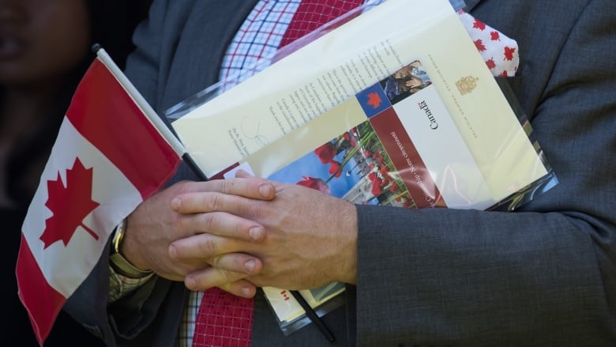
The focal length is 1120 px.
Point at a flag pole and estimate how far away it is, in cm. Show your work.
Position in the image: (184, 157)
Edges: (94, 46), (333, 340)
Span in the image = sqrt((333 - 94)^2 + (340 - 46)^2) = 379 px
Actual span ≈ 38.7 cm
Distance = focal length * actual span / span in the image = 1120 * 38.7 / 379 = 114.4 cm
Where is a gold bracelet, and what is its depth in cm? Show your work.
Position in the image: (120, 258)
Edges: (115, 227), (132, 277)
Span in the image = sqrt((132 - 115)^2 + (277 - 227)^2) = 53 px
Actual span ≈ 5.8 cm
Distance = focal length * actual span / span in the image = 1120 * 5.8 / 53 = 122.6 cm
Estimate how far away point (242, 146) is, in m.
1.14
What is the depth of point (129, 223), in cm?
119.9
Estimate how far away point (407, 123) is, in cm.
112.3
